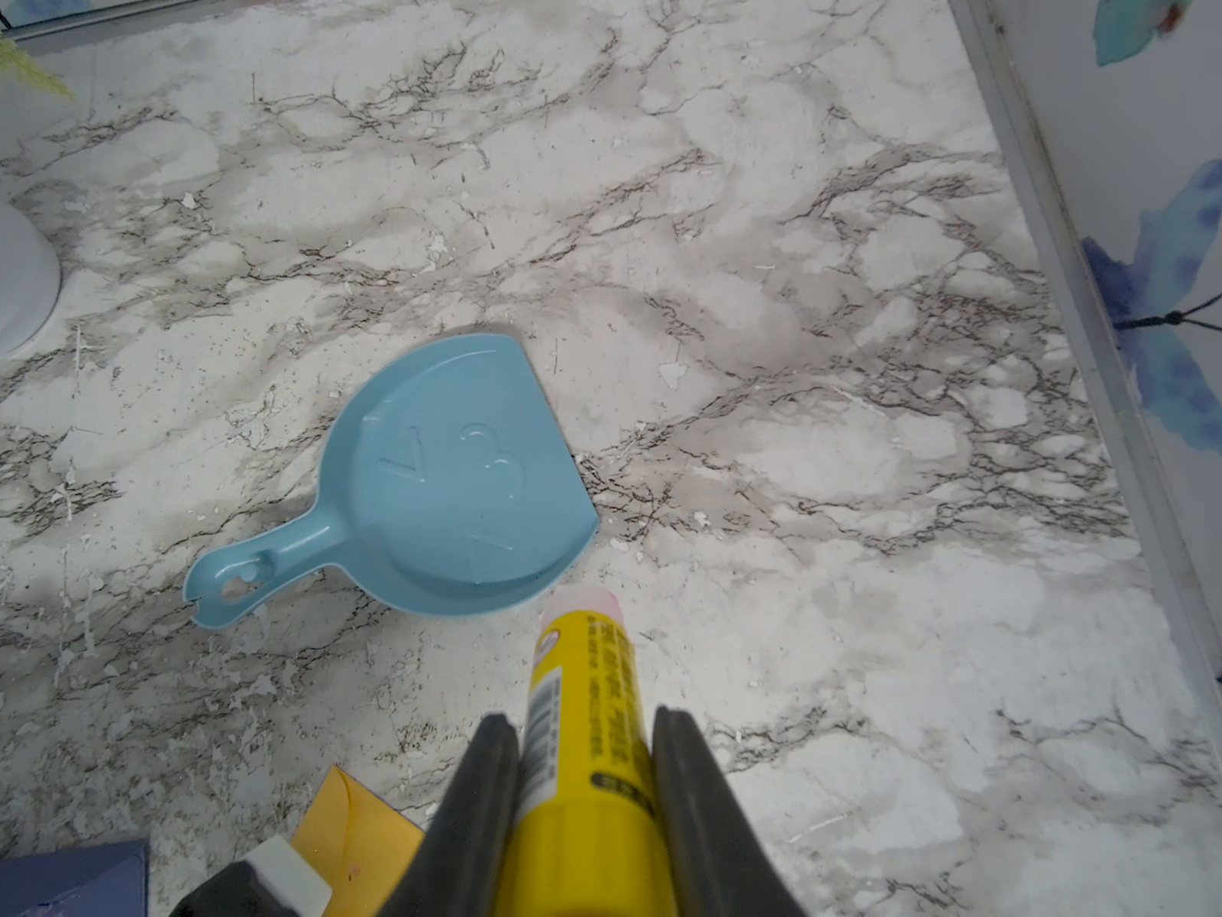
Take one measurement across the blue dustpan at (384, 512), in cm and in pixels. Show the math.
Real size ≈ 20.6 cm
Edges: (189, 599), (560, 435)
Size in the image = sqrt((560 - 189)^2 + (599 - 435)^2) = 406 px
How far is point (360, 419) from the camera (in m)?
0.294
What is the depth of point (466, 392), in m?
0.301
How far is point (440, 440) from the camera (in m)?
0.298
